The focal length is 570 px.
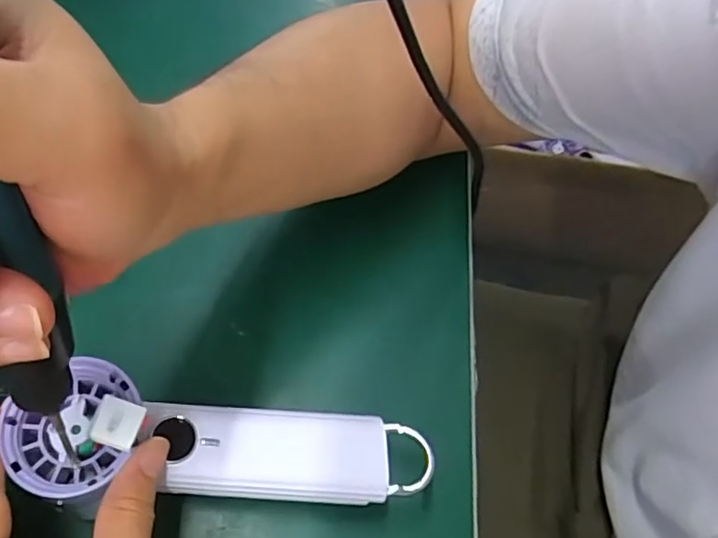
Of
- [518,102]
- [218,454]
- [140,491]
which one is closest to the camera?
[140,491]

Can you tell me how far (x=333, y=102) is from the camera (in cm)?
27.5

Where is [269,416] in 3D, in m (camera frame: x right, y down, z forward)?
(-0.045, 0.071, 0.266)

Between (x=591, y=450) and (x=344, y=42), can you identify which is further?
(x=591, y=450)

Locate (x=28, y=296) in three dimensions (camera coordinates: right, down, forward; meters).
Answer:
(-0.079, 0.006, 0.121)

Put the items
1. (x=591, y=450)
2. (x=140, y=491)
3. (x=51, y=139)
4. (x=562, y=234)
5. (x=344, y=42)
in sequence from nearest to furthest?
1. (x=51, y=139)
2. (x=140, y=491)
3. (x=344, y=42)
4. (x=591, y=450)
5. (x=562, y=234)

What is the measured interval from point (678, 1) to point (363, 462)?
0.22m

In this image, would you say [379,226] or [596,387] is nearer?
[379,226]

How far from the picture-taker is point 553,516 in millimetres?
454

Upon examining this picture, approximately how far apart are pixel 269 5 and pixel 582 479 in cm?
45.6

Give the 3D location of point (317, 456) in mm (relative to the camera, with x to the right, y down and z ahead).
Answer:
(-22, 87, 260)

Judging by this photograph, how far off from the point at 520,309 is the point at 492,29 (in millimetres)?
294

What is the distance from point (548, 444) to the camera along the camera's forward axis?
0.47 meters

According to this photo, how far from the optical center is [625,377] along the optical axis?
1.338 feet

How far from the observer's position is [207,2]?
0.49 metres

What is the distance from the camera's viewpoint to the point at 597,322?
502mm

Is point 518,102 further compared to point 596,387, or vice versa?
point 596,387

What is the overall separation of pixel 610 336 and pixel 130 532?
0.40 m

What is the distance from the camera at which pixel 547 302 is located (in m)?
0.58

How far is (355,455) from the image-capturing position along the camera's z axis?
264 mm

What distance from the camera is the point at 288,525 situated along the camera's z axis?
0.28 m

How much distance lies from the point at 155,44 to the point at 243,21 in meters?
0.08

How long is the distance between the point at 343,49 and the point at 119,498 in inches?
8.81
